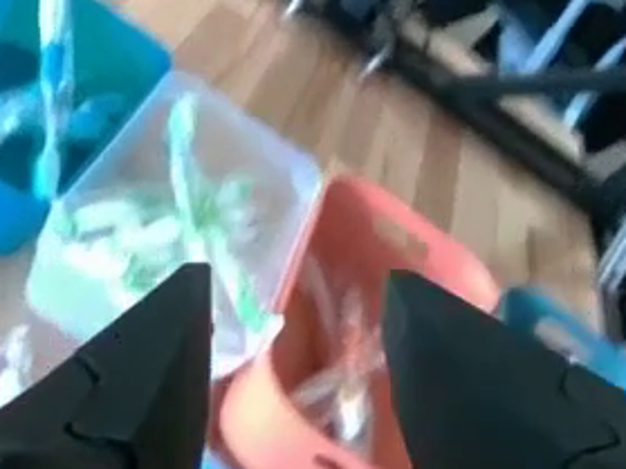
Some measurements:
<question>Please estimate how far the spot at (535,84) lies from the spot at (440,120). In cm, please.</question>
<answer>About 10.2 centimeters.</answer>
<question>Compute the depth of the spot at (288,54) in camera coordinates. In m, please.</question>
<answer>About 0.699 meters.</answer>
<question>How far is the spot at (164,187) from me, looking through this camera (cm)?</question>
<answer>About 44.0 centimeters.</answer>
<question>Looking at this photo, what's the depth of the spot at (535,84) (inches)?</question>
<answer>About 30.6 inches.</answer>
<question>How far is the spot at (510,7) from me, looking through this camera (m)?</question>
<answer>About 2.205 meters.</answer>
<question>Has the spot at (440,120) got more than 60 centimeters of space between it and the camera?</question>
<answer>Yes.</answer>
